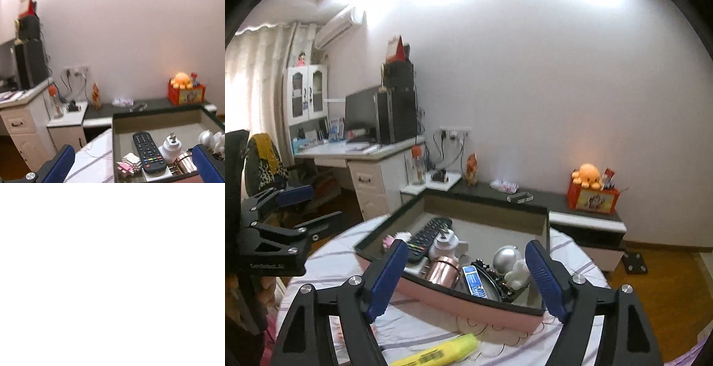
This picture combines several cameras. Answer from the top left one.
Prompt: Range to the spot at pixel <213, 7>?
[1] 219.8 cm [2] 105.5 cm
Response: 2

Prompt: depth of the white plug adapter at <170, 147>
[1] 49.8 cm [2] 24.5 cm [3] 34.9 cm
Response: 2

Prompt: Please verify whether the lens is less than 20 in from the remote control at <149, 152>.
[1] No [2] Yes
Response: 2

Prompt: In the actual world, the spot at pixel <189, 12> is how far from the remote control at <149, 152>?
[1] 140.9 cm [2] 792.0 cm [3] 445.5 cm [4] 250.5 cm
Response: 1

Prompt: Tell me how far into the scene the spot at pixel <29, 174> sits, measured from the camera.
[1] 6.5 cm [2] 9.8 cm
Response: 1

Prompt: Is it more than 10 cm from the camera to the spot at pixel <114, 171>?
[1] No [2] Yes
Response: 2

